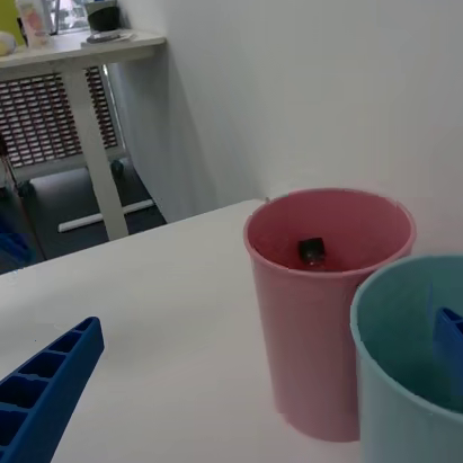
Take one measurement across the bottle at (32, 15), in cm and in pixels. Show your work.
Real size ≈ 7.0 cm
Edge pixels: (22, 19), (43, 12)
Apparent size = √((43 - 22)² + (19 - 12)²) = 22 px
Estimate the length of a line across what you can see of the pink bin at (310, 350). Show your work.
Real size ≈ 25.9 cm
Edge pixels: (279, 410), (342, 189)
Apparent size = √((342 - 279)² + (410 - 189)²) = 230 px
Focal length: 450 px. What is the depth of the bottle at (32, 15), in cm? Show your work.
Distance = focal length · real size / apparent size = 450 · 7.0 / 22 = 143.2 cm
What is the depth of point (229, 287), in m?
0.725
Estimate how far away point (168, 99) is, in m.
1.671
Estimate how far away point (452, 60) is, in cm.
45.3
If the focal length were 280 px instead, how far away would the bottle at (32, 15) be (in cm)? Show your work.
Distance = focal length · real size / apparent size = 280 · 7.0 / 22 = 89.1 cm
